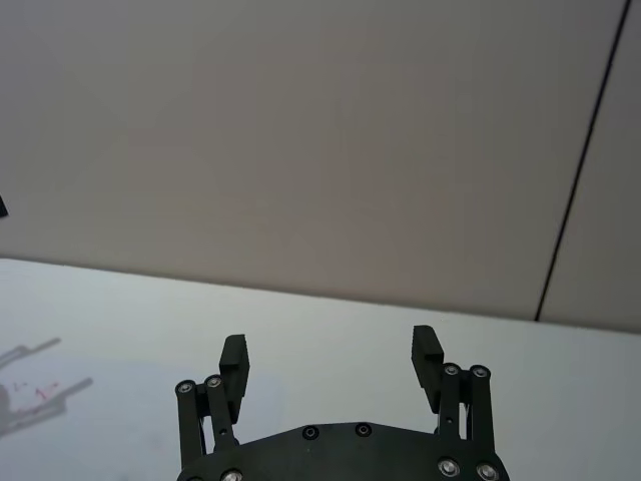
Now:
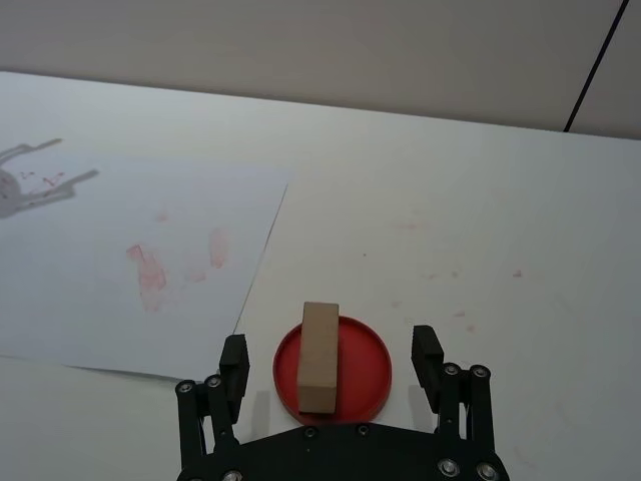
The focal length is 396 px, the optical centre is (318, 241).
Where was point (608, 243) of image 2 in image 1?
[598, 460]
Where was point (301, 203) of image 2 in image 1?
[294, 418]
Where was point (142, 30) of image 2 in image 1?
[149, 232]
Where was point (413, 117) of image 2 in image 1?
[395, 309]
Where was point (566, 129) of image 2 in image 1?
[536, 319]
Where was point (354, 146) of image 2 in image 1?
[342, 345]
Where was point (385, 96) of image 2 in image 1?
[368, 289]
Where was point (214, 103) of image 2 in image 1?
[210, 296]
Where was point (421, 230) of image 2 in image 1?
hidden
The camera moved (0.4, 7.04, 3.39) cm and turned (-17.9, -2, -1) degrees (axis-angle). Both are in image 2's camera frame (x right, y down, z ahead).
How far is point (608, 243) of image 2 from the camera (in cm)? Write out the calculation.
Match in image 1: (598, 460)
Lens distortion: small
Corrected for the turn = (598, 460) rotated by (17.9, 2, 1) degrees = (584, 326)
Parallax in y = 326 - 243 = 83 px
Pixels from centre = 326 - 241 = 85 px
Depth = (focal length * move down - pixels from centre * move ahead) / parallax = (396 * 7.04 - 85 * 3.39) / 83 = (2787.84 - 288.15) / 83 = 2499.69 / 83 = 30.1 cm
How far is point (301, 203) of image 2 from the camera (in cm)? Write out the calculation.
Match in image 1: (294, 418)
Lens distortion: small
Corrected for the turn = (294, 418) rotated by (17.9, 2, 1) degrees = (308, 283)
Parallax in y = 283 - 203 = 80 px
Pixels from centre = 283 - 241 = 42 px
Depth = (focal length * move down - pixels from centre * move ahead) / parallax = (396 * 7.04 - 42 * 3.39) / 80 = (2787.84 - 142.38) / 80 = 2645.46 / 80 = 33.1 cm
